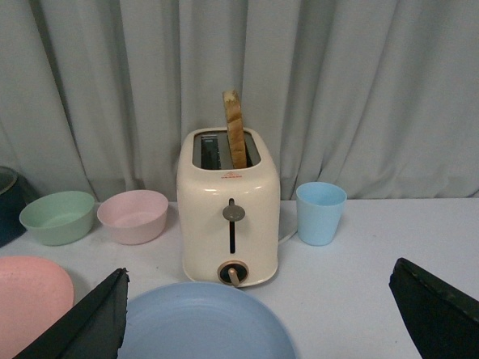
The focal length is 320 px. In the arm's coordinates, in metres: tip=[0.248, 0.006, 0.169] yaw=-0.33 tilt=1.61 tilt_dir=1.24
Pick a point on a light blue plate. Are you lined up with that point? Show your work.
Light blue plate: pixel (205, 340)
Going straight down, the gripper lands: below the image
Gap right in the image ≈ -0.034 m
Gap up in the image ≈ 0.169 m
Image right, in the arm's axes = (cos(yaw), sin(yaw)) = (cos(-0.33), sin(-0.33)) = (0.946, -0.324)
Image up, in the arm's axes = (-sin(yaw), cos(yaw)) = (0.324, 0.946)
Move = gap right × image right + gap up × image up = -0.034 × (0.946, -0.324) + 0.169 × (0.324, 0.946) = (0.023, 0.171) m
Target = tip + move = (0.248, 0.006) + (0.023, 0.171) = (0.271, 0.177) m
Length of the move = √(0.023² + 0.171²) = 0.173 m
Lined up (within 0.02 m)? 0.173 ≥ 0.02, so no
